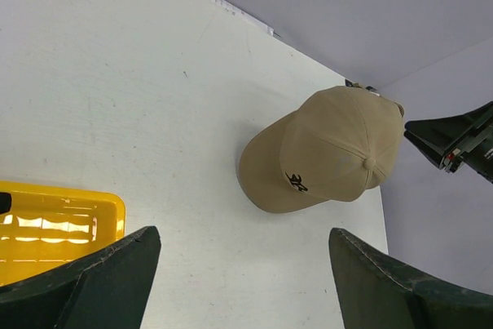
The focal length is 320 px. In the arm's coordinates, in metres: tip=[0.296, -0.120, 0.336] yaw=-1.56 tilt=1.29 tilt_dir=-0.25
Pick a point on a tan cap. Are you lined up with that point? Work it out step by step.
Tan cap: pixel (332, 150)
Where the gripper would land if lowered straight down: (76, 273)
Error right in the image ≈ 0.242 m
Error up in the image ≈ 0.163 m
Image right, in the arm's axes = (cos(yaw), sin(yaw)) = (cos(-1.56), sin(-1.56)) = (0.011, -1.000)
Image up, in the arm's axes = (-sin(yaw), cos(yaw)) = (1.000, 0.011)
Move = error right · image right + error up · image up = 0.242 · (0.011, -1.000) + 0.163 · (1.000, 0.011) = (0.166, -0.240) m
New position = tip + move = (0.296, -0.120) + (0.166, -0.240) = (0.462, -0.360) m
Distance to move = √(0.166² + (-0.240)²) = 0.292 m
Lined up (within 0.02 m)? 0.292 ≥ 0.02, so no
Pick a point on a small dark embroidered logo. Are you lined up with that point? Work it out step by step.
Small dark embroidered logo: pixel (296, 181)
Where the gripper would land if lowered straight down: (76, 273)
Error right in the image ≈ 0.258 m
Error up in the image ≈ 0.145 m
Image right, in the arm's axes = (cos(yaw), sin(yaw)) = (cos(-1.56), sin(-1.56)) = (0.011, -1.000)
Image up, in the arm's axes = (-sin(yaw), cos(yaw)) = (1.000, 0.011)
Move = error right · image right + error up · image up = 0.258 · (0.011, -1.000) + 0.145 · (1.000, 0.011) = (0.148, -0.256) m
New position = tip + move = (0.296, -0.120) + (0.148, -0.256) = (0.444, -0.376) m
Distance to move = √(0.148² + (-0.256)²) = 0.296 m
Lined up (within 0.02 m)? 0.296 ≥ 0.02, so no
